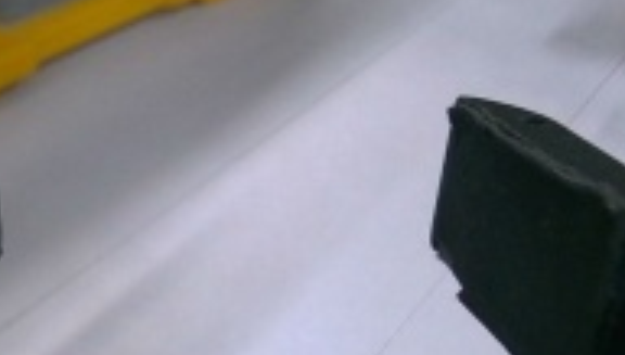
dist the spot at (623, 17) to the spot at (83, 99)?
(a) 56.4 cm (b) 94.4 cm (c) 157.8 cm (d) 33.7 cm
(d) 33.7 cm
How far away does the spot at (203, 21) sit from the point where this was shot?
(a) 5.0 cm (b) 18.5 cm (c) 9.6 cm (d) 35.7 cm
(d) 35.7 cm
How far off is the spot at (83, 99) from whoever took this picture?
(a) 55.4 cm (b) 15.3 cm (c) 29.1 cm
(c) 29.1 cm
Is the spot at (623, 17) further back in the scene than the spot at (4, 174)?
(a) No (b) Yes
(b) Yes
Give me the range from the camera to the spot at (457, 327).
(a) 14.7 cm (b) 44.6 cm (c) 25.6 cm (d) 8.5 cm
(c) 25.6 cm
Would you say the spot at (369, 131) sits under 16 cm away from the camera?
(a) Yes (b) No
(b) No
does the spot at (53, 151) exceed 13 cm in distance from the camera
(a) No (b) Yes
(b) Yes
